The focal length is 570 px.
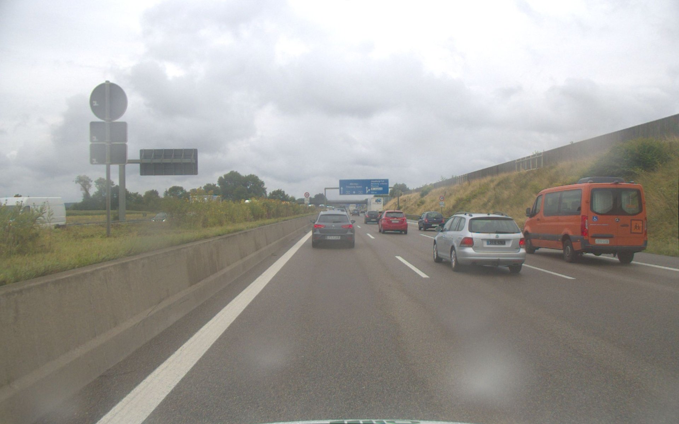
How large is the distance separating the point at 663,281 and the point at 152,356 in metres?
11.4

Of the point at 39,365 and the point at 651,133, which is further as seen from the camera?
the point at 651,133

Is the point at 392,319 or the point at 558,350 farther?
the point at 392,319

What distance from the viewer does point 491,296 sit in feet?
34.0

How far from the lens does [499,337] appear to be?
6987mm

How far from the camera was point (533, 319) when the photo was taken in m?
8.18

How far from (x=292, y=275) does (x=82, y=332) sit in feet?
27.2

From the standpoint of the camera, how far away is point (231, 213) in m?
23.2

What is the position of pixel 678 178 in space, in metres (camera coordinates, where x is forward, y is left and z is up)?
(33.99, -19.86, 1.71)

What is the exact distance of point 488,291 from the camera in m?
11.0

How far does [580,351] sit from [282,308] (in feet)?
14.2

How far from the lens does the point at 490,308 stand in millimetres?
8880

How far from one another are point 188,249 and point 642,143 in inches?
1485

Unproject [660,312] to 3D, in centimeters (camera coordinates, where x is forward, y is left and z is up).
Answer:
(884, -488, -154)

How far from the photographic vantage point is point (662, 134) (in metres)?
44.6

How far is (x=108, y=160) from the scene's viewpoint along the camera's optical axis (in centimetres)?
1156

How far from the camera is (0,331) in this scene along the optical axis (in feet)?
12.4

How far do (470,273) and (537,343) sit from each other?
6.71 metres

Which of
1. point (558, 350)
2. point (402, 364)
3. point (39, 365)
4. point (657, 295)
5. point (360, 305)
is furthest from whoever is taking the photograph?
point (657, 295)

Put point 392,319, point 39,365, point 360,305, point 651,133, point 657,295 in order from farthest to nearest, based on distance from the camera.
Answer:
point 651,133
point 657,295
point 360,305
point 392,319
point 39,365

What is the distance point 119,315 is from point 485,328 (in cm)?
446

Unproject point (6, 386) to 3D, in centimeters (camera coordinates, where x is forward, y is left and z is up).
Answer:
(378, 224, -112)

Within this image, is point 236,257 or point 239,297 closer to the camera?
point 239,297
